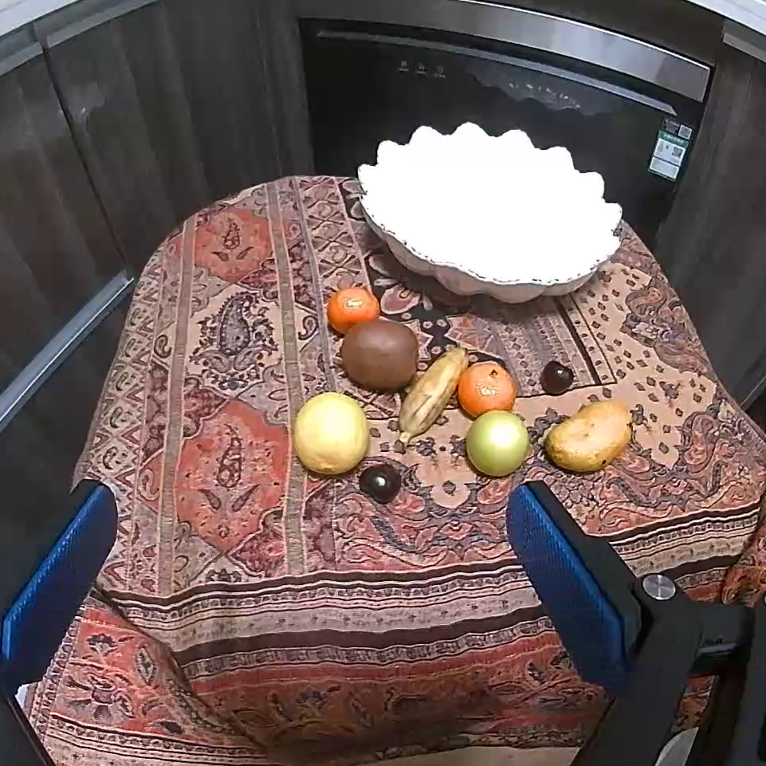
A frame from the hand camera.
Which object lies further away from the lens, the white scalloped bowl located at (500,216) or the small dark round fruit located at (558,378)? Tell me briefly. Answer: That's the white scalloped bowl.
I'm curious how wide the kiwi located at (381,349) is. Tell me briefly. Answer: I'd put it at 61 mm.
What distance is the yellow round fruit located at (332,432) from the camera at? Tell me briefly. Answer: That's 334 mm.
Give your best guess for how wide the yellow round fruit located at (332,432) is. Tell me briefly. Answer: The yellow round fruit located at (332,432): about 54 mm.
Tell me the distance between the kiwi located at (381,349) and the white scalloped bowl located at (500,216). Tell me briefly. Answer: Roughly 272 mm.
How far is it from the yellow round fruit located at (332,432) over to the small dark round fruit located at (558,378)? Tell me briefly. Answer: Around 200 mm.
